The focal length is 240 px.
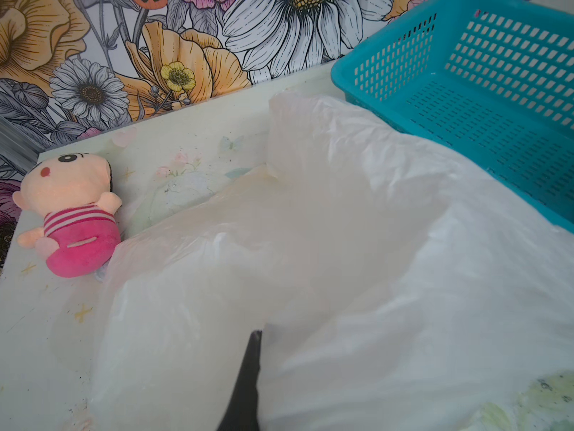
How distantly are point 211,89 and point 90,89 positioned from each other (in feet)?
0.735

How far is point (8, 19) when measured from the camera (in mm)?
309

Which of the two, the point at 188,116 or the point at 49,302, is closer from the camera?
the point at 49,302

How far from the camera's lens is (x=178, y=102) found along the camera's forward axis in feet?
1.607

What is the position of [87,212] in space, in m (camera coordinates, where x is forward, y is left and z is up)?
(0.305, 0.272, 0.004)

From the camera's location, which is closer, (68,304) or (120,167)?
(68,304)

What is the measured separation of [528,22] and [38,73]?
747 millimetres

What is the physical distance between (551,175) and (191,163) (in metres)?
0.514

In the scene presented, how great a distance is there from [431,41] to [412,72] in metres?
0.046

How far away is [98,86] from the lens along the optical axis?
0.418m

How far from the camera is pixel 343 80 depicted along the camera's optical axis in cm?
32.1

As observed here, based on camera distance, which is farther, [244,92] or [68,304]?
[244,92]

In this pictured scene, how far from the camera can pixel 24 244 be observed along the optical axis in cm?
28.5

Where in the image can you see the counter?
[40,335]

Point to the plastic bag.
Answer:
(376,224)

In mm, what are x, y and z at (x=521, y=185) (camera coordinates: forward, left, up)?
(343, -303, 37)

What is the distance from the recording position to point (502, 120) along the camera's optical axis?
0.393 metres

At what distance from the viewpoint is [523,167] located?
0.355 meters

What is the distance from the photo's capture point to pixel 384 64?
0.381 metres
